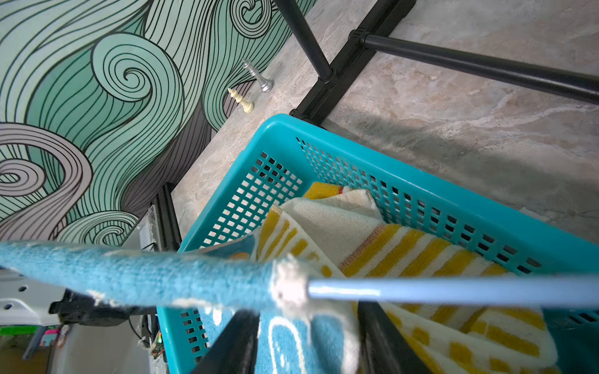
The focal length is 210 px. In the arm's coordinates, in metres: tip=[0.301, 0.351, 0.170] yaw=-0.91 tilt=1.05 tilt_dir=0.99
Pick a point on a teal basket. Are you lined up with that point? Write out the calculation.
Teal basket: at (294, 155)
Going straight down, the gripper lands at: (383, 307)
Gap right in the picture ≈ -0.078 m
Gap up in the picture ≈ 0.171 m
Picture right, in the arm's axes = (cos(yaw), sin(yaw)) = (cos(-0.91), sin(-0.91)) = (0.614, -0.790)
Picture up, in the arm's axes = (-sin(yaw), cos(yaw)) = (0.790, 0.614)
Move = gap right · picture right + gap up · picture up = -0.078 · (0.614, -0.790) + 0.171 · (0.790, 0.614) = (0.087, 0.167) m
New position = tip + move = (0.301, 0.351) + (0.087, 0.167) = (0.388, 0.518) m
Distance to move = √(0.087² + 0.167²) = 0.188 m
Lined up (within 0.02 m)? 0.188 ≥ 0.02, so no
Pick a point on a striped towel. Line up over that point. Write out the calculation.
Striped towel: at (331, 230)
Going straight down, the gripper lands at: (383, 307)
Gap right in the picture ≈ -0.022 m
Gap up in the picture ≈ 0.059 m
Picture right, in the arm's axes = (cos(yaw), sin(yaw)) = (cos(-0.91), sin(-0.91)) = (0.614, -0.790)
Picture up, in the arm's axes = (-sin(yaw), cos(yaw)) = (0.790, 0.614)
Move = gap right · picture right + gap up · picture up = -0.022 · (0.614, -0.790) + 0.059 · (0.790, 0.614) = (0.033, 0.054) m
New position = tip + move = (0.301, 0.351) + (0.033, 0.054) = (0.334, 0.405) m
Distance to move = √(0.033² + 0.054²) = 0.063 m
Lined up before the move (within 0.02 m)? 0.063 ≥ 0.02, so no
